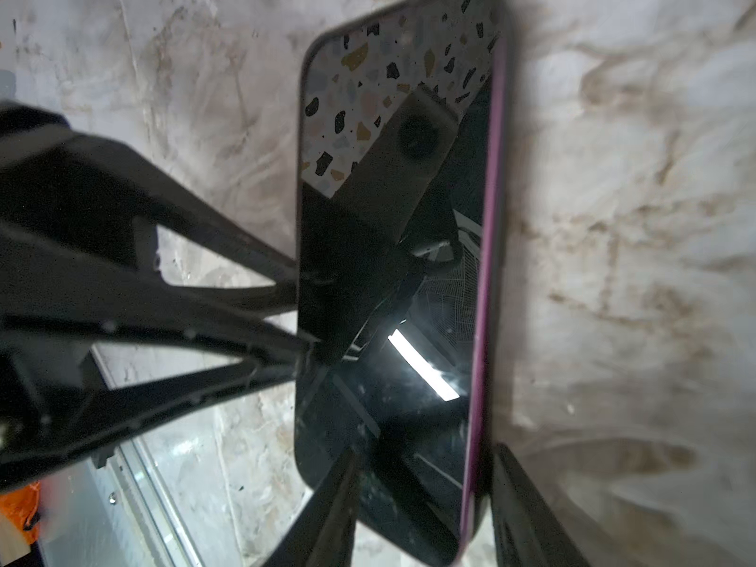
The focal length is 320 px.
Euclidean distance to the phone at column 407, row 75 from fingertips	109 mm.
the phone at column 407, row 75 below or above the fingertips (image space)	Above.
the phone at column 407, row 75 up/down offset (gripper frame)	96 mm up.
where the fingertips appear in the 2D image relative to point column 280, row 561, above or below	Above.
